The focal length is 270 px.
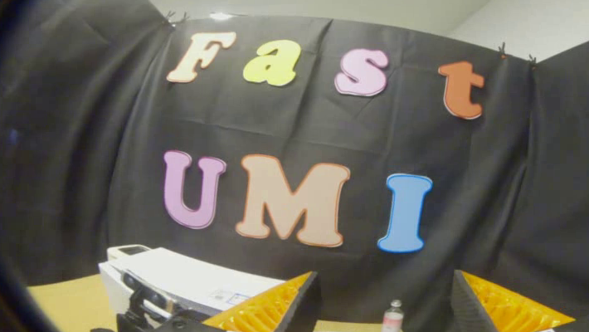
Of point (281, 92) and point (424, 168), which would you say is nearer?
point (424, 168)

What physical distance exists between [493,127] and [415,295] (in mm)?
891

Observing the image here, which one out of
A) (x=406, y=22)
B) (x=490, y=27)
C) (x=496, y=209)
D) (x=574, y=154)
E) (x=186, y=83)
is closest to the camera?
(x=574, y=154)

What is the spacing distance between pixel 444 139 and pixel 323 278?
0.789 m

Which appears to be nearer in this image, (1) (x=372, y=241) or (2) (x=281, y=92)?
(1) (x=372, y=241)

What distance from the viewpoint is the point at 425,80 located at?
982 mm

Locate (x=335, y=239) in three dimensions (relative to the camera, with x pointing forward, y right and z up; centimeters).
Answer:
(93.6, 13.8, -30.5)

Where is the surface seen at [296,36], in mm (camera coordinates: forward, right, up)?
(1140, -37, 685)

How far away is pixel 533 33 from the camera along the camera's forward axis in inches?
37.21

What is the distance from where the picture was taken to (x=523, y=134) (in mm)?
839

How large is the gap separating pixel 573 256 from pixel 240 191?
3.992 feet

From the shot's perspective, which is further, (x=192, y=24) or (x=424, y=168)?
(x=192, y=24)

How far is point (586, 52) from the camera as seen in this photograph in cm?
48.8

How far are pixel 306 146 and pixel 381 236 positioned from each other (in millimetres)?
477

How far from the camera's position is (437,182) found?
91.6cm

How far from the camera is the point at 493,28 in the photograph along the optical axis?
4.701 feet

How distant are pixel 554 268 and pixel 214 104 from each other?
1.506 meters

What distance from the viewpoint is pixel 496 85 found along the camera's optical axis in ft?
2.974

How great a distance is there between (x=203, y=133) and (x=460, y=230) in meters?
1.148

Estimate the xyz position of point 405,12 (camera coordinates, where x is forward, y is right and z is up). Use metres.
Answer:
(2.205, 1.012, 1.881)

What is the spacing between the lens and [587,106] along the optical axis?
495mm

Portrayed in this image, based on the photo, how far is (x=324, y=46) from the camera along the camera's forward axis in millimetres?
1104

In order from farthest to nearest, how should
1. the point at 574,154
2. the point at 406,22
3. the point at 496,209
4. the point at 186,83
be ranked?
1. the point at 406,22
2. the point at 186,83
3. the point at 496,209
4. the point at 574,154
